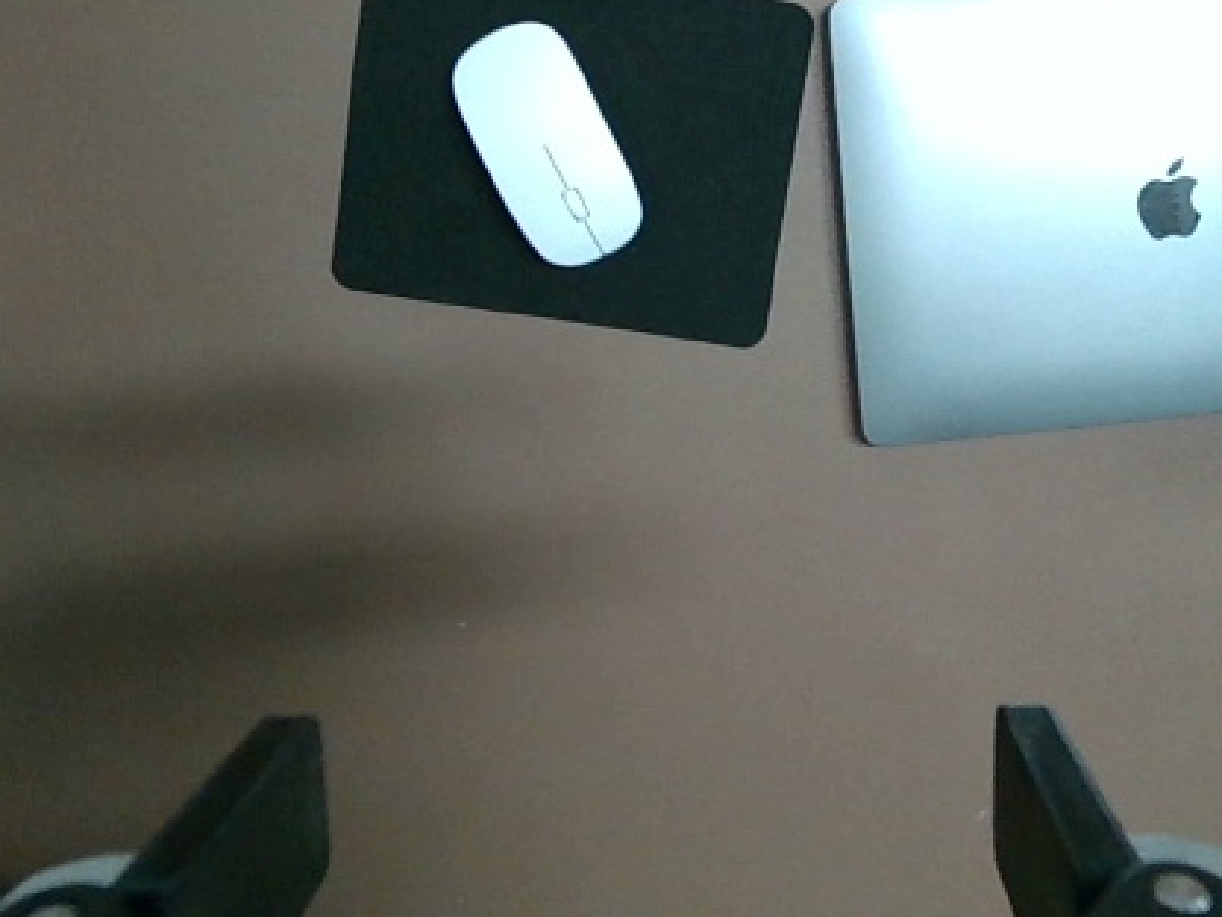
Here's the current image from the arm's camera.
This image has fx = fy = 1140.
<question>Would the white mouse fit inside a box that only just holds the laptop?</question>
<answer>Yes</answer>
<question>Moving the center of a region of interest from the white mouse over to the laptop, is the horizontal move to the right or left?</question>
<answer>Right</answer>
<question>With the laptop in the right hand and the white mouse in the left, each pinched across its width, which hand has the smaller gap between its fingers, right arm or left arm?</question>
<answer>Left arm</answer>
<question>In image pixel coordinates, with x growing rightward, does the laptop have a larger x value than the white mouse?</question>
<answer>Yes</answer>
